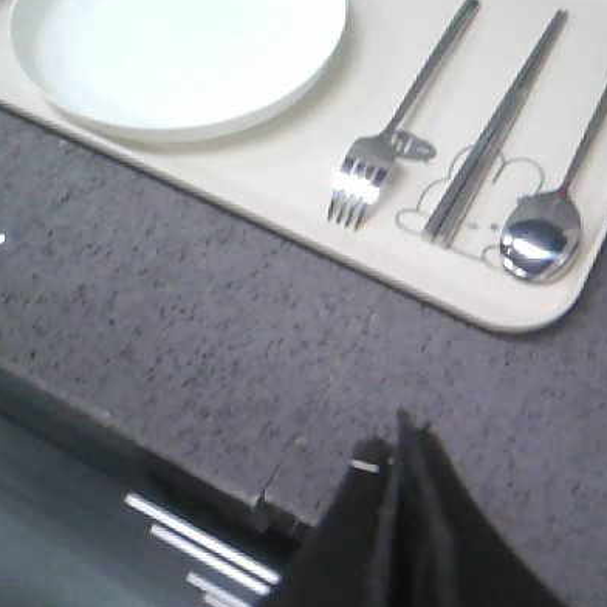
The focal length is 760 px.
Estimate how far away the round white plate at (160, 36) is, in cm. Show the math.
True size: about 17.9 cm
Edge pixels: (11, 36), (339, 36)
Size in the image = 339 - 11 = 328 px
Depth = focal length * true size / size in the image = 760 * 17.9 / 328 = 41.5 cm
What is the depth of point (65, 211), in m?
0.38
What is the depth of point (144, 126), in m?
0.38
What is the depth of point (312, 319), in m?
0.35
